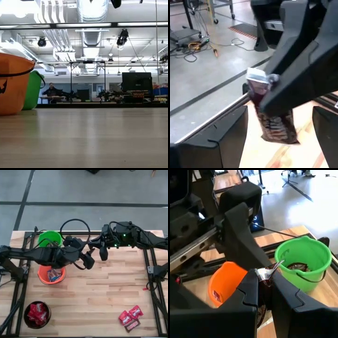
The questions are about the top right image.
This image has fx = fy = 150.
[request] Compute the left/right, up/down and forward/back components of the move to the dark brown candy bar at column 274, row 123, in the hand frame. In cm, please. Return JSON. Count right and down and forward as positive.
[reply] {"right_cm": -0.5, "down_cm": 0.1, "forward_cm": -1.2}
